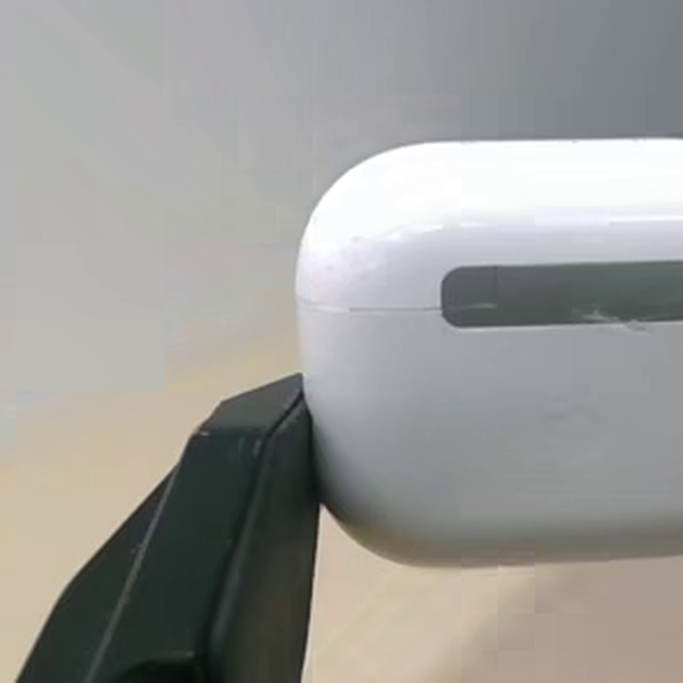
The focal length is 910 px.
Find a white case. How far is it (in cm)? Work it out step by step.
Location: (554, 348)
Endpoints: (552, 143), (561, 562)
Size in pixels = √((561 − 552)² + (562 − 143)²) = 419 px
True size ≈ 4.2 cm
Depth = focal length × true size / size in pixels = 910 × 4.2 / 419 = 9.1 cm
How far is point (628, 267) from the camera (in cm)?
8.3
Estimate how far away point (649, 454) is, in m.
0.088
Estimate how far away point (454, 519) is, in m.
0.089
